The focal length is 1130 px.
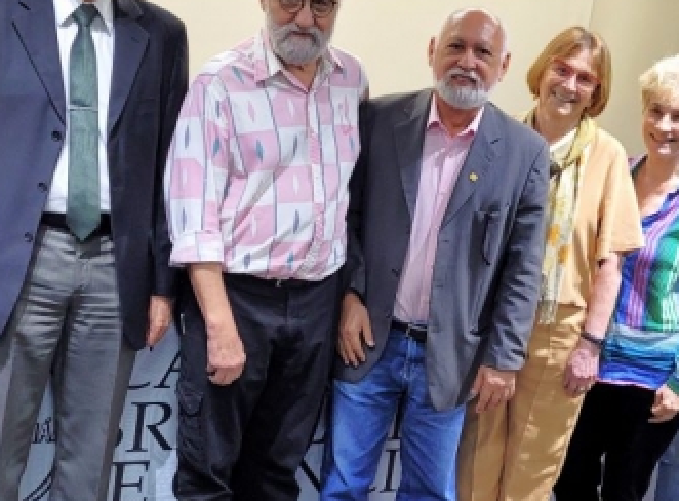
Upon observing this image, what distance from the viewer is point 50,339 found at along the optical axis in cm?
244

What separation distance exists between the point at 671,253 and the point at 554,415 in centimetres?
53

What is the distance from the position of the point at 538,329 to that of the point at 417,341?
37 cm

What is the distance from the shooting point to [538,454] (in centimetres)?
305

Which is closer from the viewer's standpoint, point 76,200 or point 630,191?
point 76,200

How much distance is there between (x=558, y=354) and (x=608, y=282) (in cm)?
22

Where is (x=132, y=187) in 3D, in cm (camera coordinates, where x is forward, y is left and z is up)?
(246, 45, 14)

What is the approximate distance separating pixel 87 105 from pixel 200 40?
2557mm

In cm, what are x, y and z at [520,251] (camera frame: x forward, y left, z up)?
(280, -44, 0)

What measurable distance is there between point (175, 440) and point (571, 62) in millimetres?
1366

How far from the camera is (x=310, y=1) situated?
8.27 feet

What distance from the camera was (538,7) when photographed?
567 centimetres

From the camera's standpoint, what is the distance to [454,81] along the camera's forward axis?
2.69 metres

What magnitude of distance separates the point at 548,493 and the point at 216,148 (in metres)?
1.36

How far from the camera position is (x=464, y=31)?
266cm

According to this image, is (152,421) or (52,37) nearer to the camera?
(52,37)

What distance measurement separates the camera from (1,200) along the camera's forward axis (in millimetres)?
2337

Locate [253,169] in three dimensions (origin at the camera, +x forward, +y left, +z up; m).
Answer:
(2.53, 0.19, 0.18)

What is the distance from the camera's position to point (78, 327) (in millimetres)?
2471

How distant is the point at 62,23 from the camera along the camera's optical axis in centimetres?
239

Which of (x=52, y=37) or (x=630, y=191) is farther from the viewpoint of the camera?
(x=630, y=191)
